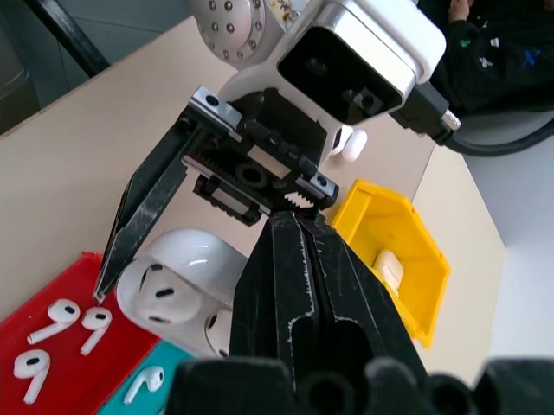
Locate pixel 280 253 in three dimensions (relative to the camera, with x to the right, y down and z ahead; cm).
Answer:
(0.2, 1.0, 7.0)

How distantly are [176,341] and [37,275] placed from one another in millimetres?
172

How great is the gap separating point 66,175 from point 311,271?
9.56 inches

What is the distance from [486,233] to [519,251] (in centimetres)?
8.6

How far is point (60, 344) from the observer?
0.724 ft

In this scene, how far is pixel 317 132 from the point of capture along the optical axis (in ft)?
0.46

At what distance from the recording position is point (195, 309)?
104mm

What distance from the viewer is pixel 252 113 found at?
129 millimetres

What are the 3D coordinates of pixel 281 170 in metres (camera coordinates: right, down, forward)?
(0.004, -0.014, 0.133)

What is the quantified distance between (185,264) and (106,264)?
2.9 centimetres

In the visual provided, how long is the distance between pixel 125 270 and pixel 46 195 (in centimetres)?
17.6

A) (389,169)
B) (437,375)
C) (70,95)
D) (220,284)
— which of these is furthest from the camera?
(389,169)

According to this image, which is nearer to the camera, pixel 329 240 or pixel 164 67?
pixel 329 240

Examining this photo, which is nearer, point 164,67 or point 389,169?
point 164,67

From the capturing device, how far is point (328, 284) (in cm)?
6.4

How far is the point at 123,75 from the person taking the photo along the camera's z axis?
0.28m

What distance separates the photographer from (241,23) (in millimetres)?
197

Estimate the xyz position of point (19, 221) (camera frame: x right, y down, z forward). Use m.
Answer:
(-0.168, 0.010, 0.226)

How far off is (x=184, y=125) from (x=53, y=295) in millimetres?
170

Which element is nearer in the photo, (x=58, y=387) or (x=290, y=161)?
(x=290, y=161)

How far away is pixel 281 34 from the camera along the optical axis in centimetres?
19.2

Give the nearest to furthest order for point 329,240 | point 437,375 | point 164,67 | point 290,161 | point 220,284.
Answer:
point 437,375, point 329,240, point 220,284, point 290,161, point 164,67

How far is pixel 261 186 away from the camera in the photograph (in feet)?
0.48
